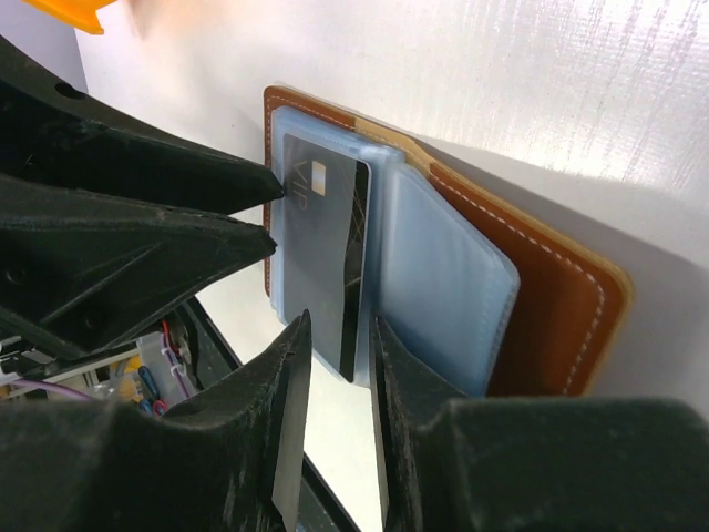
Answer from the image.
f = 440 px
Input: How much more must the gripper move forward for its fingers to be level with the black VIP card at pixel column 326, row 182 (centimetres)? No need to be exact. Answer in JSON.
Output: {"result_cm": 3}
